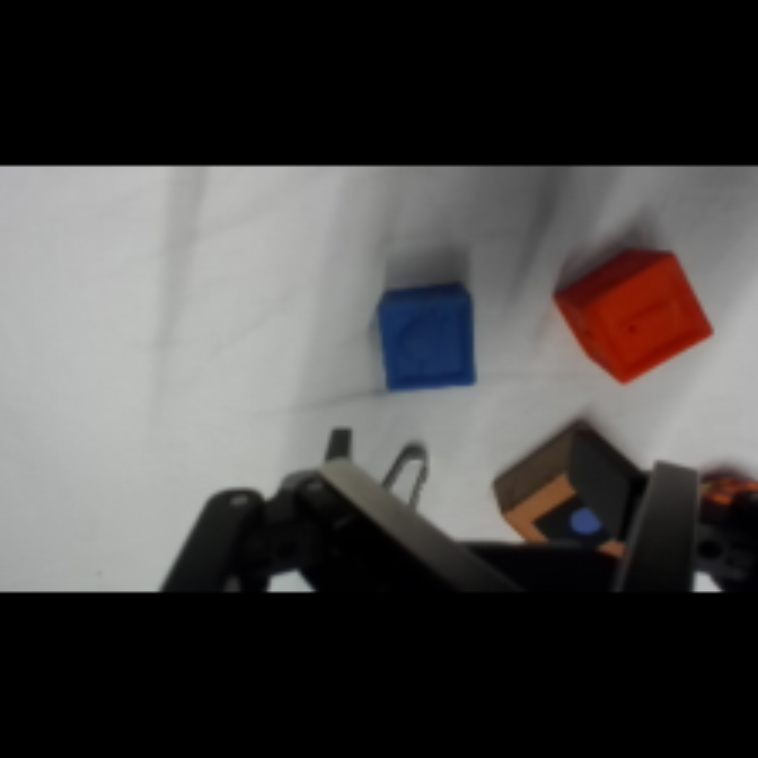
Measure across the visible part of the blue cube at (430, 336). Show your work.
True size ≈ 5.2 cm
Endpoints: (385, 341), (472, 333)
Size in pixels = √((472 - 385)² + (341 - 333)²) = 87 px
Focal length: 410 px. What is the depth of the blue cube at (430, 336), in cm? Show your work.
Distance from the camera = focal length · true size / size in pixels = 410 · 5.2 / 87 = 24.5 cm
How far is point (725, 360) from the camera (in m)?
0.285
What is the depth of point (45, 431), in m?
0.350
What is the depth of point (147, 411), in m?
0.336
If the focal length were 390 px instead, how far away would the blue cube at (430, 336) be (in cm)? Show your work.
Distance from the camera = focal length · true size / size in pixels = 390 · 5.2 / 87 = 23.3 cm
